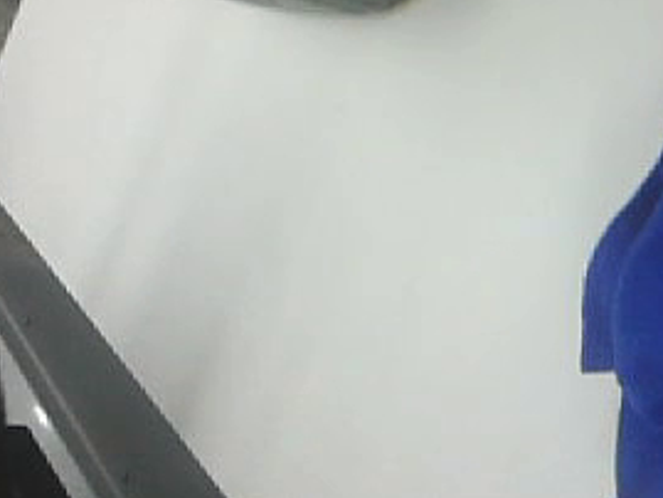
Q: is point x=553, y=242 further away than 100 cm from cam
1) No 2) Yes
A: 1
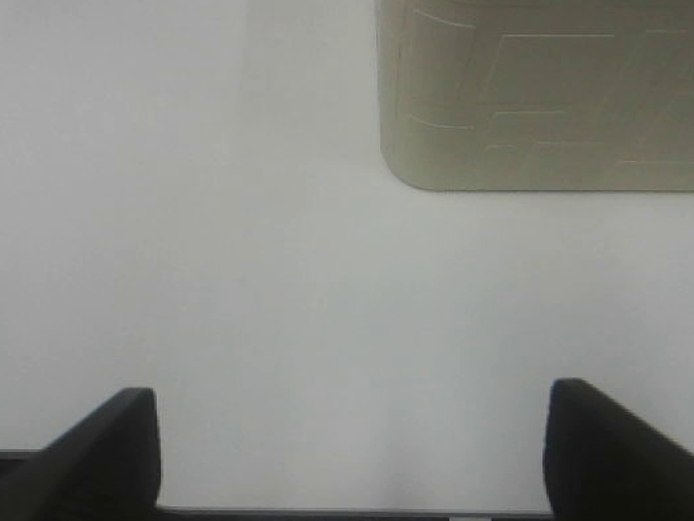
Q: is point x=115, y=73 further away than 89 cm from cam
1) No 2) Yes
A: 1
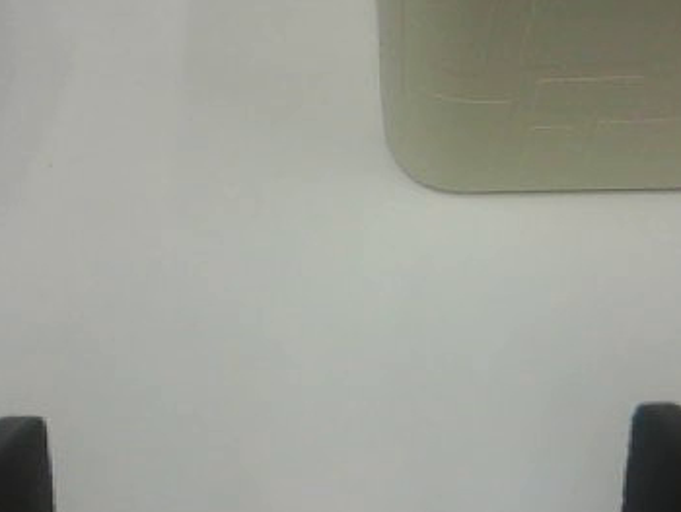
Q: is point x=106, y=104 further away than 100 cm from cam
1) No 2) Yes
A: 1
